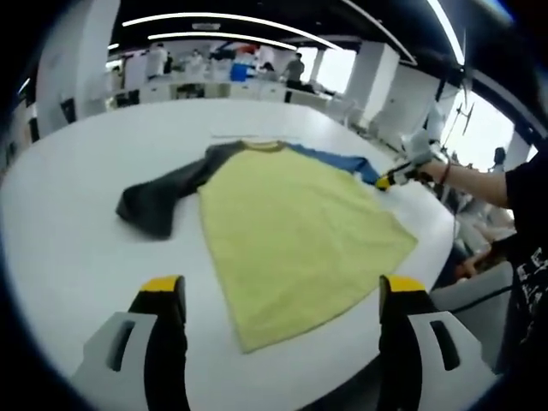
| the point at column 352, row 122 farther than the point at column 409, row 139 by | 291.6 cm |
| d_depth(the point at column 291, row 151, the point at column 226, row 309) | 31.1 cm |
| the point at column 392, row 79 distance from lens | 316.2 cm |
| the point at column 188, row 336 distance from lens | 12.6 cm |
